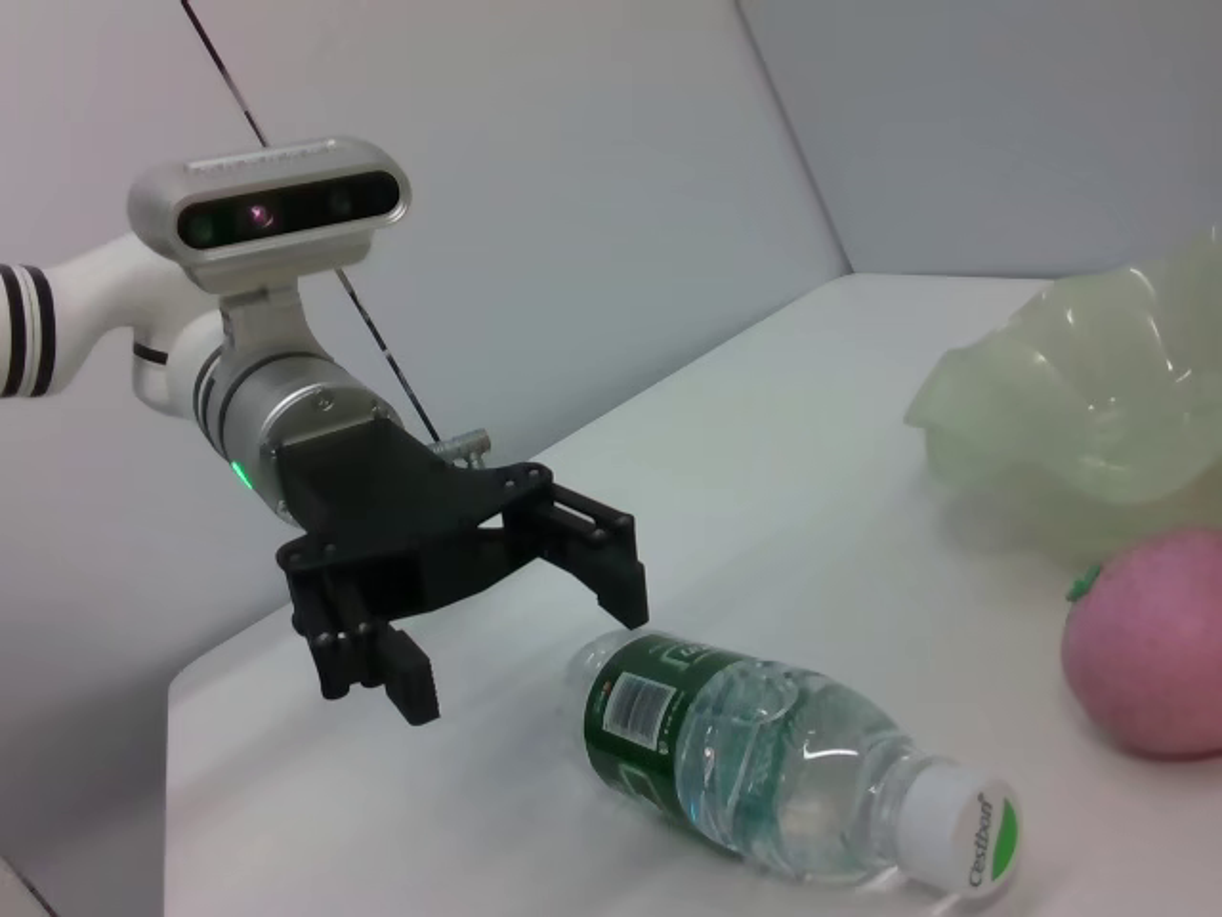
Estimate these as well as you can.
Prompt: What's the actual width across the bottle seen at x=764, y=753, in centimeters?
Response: 6.0

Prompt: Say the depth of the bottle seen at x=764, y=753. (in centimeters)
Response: 34.2

